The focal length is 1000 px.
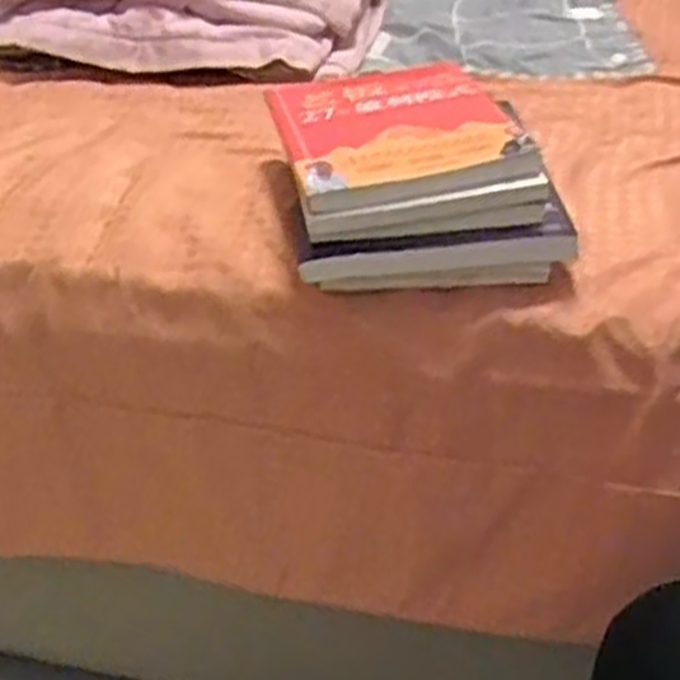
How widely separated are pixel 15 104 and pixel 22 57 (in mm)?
121

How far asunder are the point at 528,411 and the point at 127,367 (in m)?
0.275

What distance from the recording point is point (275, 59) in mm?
1020

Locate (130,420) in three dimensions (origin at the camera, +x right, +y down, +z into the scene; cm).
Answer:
(-14.6, 5.6, 70.4)

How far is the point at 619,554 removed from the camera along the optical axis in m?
0.628

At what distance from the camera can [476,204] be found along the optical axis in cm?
59.6

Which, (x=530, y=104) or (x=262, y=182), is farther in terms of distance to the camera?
(x=530, y=104)

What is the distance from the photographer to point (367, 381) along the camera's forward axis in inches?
24.96

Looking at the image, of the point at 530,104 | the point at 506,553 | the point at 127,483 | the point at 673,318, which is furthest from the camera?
the point at 530,104

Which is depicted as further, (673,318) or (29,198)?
(29,198)

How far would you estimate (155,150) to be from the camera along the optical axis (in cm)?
82.3

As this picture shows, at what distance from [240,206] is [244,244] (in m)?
0.042

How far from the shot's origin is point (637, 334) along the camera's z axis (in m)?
0.587

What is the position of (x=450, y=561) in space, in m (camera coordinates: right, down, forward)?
(0.075, 0.149, 0.667)

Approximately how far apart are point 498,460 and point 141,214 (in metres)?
0.309

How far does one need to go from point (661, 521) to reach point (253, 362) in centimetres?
28.0

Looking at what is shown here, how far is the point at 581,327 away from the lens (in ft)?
1.950

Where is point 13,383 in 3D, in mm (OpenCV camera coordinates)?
(-231, 31, 721)

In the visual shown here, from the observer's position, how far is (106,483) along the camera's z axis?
0.726 meters

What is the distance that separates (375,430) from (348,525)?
0.260ft

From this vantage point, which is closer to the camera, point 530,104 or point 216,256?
point 216,256

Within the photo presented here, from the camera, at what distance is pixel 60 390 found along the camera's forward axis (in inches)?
28.07

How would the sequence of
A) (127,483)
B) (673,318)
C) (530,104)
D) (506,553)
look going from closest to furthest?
(673,318)
(506,553)
(127,483)
(530,104)
